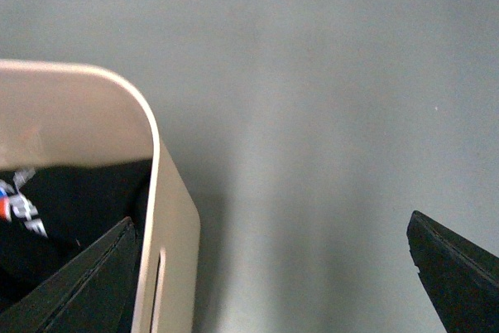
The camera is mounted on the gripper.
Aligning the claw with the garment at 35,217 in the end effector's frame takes 8.2 inches to the left and 5.9 inches down.
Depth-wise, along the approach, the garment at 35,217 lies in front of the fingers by 6.6 inches.
